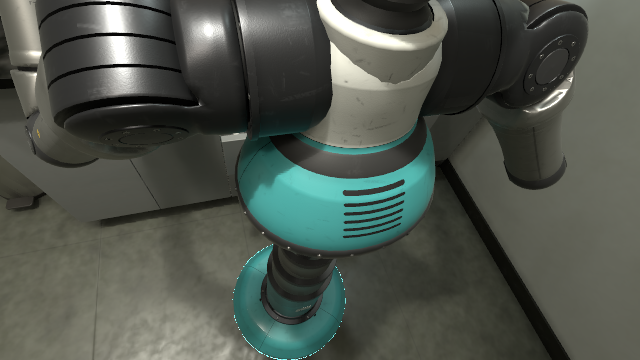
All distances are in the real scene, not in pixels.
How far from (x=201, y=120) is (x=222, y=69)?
4.0 cm

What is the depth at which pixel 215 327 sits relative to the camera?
121.5 centimetres

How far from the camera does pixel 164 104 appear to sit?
0.19 metres

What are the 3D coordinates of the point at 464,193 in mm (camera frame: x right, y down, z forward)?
(799, 75, 1688)

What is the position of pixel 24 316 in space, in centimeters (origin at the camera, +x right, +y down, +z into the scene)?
(-110.2, 50.9, 113.8)

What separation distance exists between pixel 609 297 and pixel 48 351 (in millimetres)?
2028

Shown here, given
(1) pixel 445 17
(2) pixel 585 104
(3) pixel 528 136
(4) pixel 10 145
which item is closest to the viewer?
(1) pixel 445 17

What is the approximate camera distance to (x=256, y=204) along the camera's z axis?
1.001ft

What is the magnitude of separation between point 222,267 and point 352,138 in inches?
49.00

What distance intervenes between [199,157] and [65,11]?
3.250 ft

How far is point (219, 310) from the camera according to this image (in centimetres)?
124.9

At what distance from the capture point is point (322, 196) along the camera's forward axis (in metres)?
0.28

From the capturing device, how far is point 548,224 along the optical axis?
1.27 meters

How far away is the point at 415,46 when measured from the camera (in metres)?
0.20

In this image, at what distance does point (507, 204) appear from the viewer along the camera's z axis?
1.45m

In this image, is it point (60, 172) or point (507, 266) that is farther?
point (507, 266)

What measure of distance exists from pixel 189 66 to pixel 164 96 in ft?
0.08

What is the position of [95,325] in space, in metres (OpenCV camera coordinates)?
(-0.851, 0.552, 1.157)

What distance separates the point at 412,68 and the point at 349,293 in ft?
4.24

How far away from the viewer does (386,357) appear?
1.25 meters

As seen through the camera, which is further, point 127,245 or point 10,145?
point 127,245

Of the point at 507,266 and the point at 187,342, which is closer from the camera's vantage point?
the point at 187,342

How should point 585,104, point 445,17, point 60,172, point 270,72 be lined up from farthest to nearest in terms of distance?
point 585,104 → point 60,172 → point 445,17 → point 270,72
